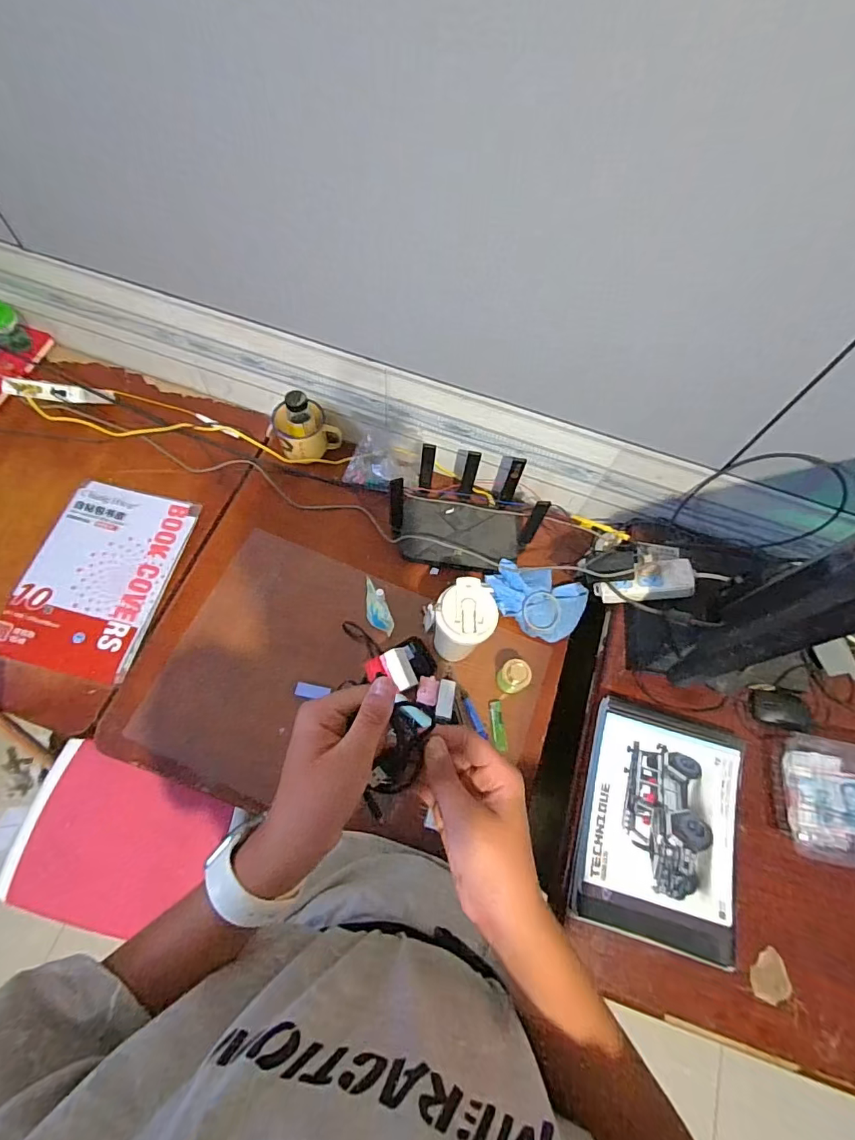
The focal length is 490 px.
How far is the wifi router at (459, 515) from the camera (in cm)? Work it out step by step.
Edges: (388, 507), (549, 507)
Actual size ≈ 28.3 cm
Size in the image = 549 − 388 = 161 px
Depth = focal length × actual size / size in the image = 490 × 28.3 / 161 = 86.1 cm
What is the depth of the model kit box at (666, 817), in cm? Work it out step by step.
Edges: (609, 696), (730, 970)
Actual size ≈ 40.6 cm
Size in the image = √((730 − 609)² + (970 − 696)²) = 300 px
Depth = focal length × actual size / size in the image = 490 × 40.6 / 300 = 66.3 cm
